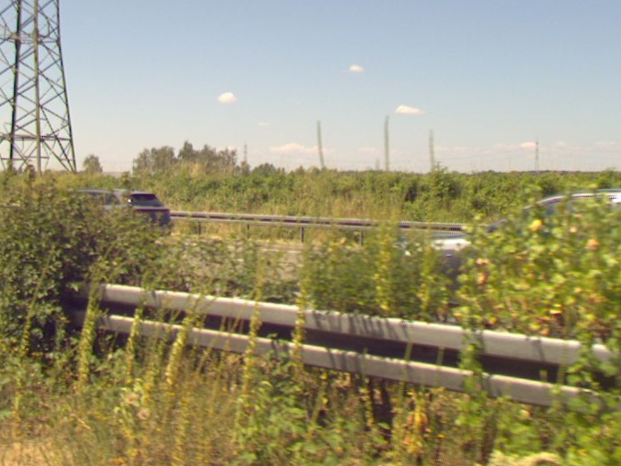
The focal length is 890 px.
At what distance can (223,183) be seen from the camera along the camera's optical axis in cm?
3433

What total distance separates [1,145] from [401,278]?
62694 mm

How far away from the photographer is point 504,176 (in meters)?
29.7

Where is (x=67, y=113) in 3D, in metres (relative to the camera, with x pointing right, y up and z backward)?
(-18.86, 8.97, -66.94)

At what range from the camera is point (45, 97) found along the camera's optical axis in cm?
6326

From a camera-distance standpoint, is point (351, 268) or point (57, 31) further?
point (57, 31)

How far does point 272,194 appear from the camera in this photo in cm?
3245

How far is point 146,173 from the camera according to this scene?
36.4 meters

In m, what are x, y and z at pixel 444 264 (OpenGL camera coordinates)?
(0.59, -0.13, -4.28)

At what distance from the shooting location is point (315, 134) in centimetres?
465

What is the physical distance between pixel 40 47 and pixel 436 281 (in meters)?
67.3

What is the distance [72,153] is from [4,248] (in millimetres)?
62947

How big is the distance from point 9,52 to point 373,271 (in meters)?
66.9

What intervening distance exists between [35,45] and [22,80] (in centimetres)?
543

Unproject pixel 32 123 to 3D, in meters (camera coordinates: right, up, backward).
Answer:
(-19.98, 7.56, -61.74)

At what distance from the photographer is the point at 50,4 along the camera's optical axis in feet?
215

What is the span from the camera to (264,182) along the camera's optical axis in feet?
111

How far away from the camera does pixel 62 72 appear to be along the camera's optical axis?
6656 cm

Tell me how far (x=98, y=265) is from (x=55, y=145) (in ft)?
167
